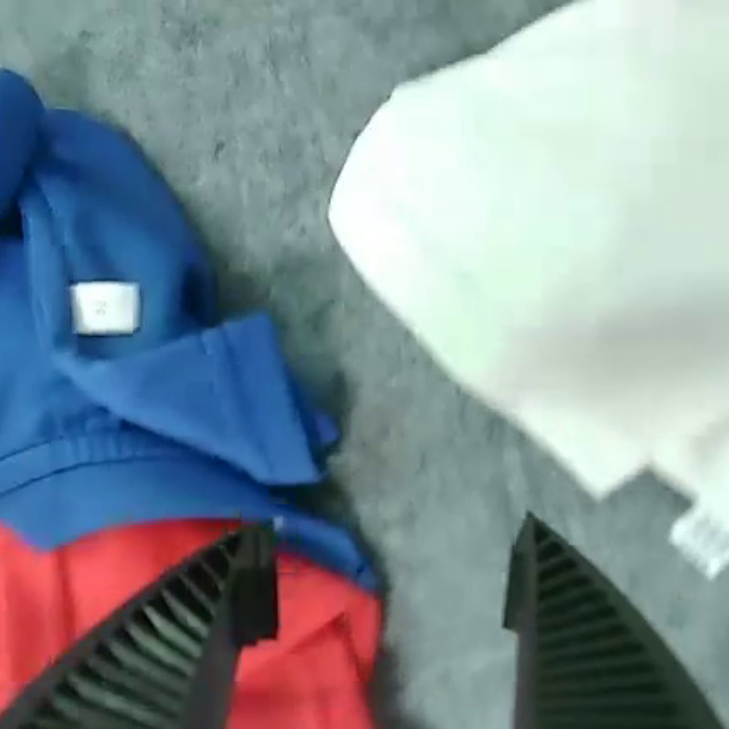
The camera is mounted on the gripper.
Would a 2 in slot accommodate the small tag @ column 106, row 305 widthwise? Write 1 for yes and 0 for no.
1
